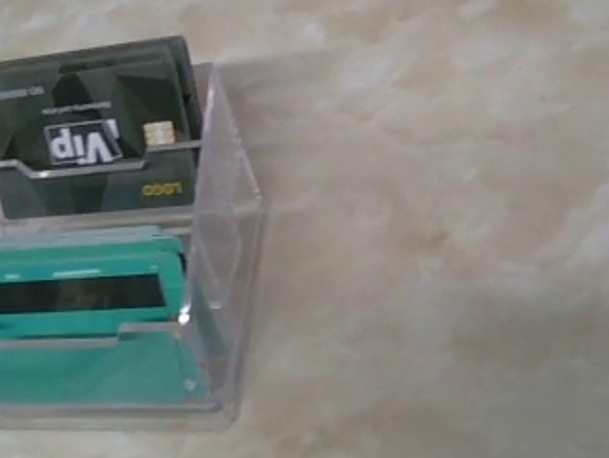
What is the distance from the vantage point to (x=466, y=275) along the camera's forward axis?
270 millimetres

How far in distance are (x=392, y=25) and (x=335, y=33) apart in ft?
0.09

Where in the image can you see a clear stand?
(220, 281)

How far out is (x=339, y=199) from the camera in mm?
305

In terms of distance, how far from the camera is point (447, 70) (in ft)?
1.08

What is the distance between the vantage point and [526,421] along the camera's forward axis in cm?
23.6

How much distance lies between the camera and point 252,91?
0.35 meters

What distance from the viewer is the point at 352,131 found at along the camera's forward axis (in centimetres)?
32.3

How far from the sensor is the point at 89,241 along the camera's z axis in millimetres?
252

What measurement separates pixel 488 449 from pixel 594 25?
192 millimetres

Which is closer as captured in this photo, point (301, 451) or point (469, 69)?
point (301, 451)

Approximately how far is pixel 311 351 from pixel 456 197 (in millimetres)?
82

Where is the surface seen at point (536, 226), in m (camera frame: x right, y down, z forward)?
(0.086, -0.001, 0.274)

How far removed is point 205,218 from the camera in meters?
0.26

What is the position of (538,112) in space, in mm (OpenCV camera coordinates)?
(96, -48, 302)

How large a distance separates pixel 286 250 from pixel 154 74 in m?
0.09

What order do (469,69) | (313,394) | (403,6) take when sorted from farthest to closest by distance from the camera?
(403,6), (469,69), (313,394)

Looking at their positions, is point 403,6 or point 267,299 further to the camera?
point 403,6
